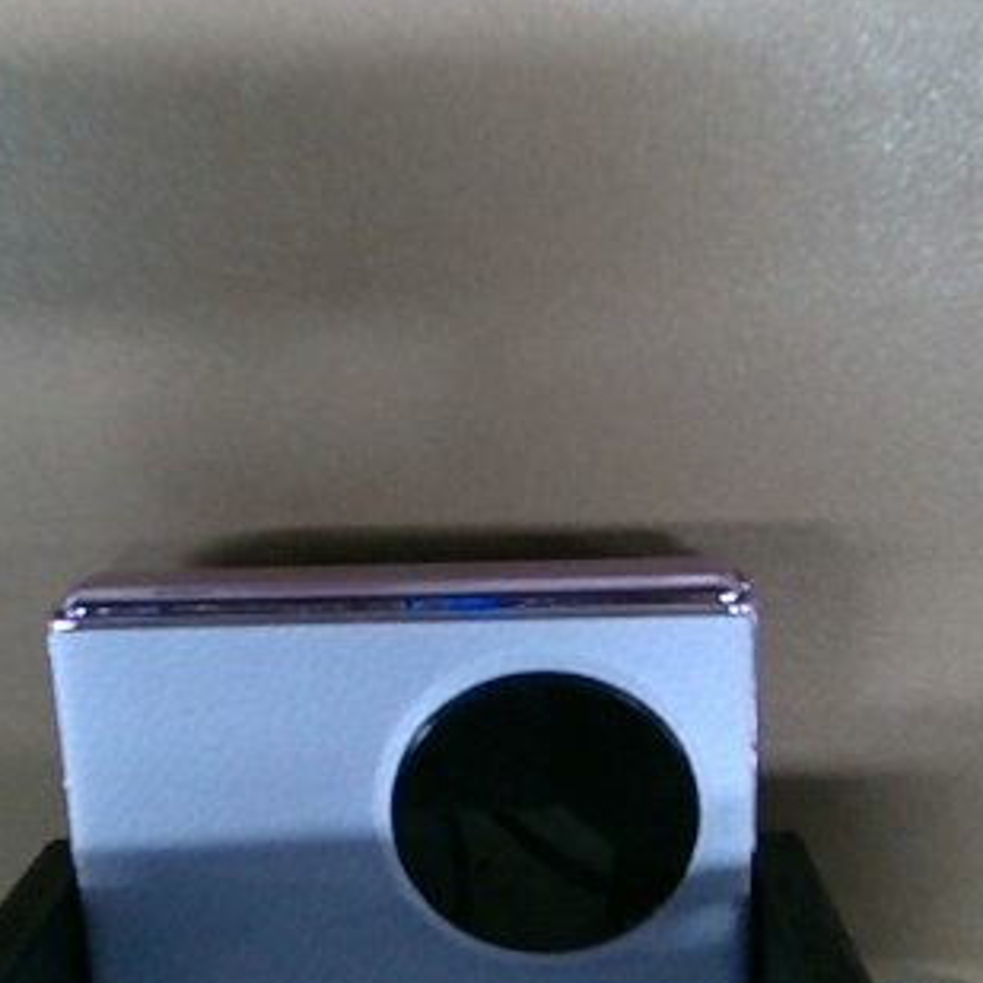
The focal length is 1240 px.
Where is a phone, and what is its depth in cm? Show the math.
Position in the image: (411, 819)
Opposite edges: (77, 870), (749, 870)
Apparent size = 749 - 77 = 672 px
Physical size ≈ 7.2 cm
Distance = focal length · physical size / apparent size = 1240 · 7.2 / 672 = 13.3 cm
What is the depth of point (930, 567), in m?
0.143
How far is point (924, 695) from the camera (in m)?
0.147
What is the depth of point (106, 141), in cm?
13.9
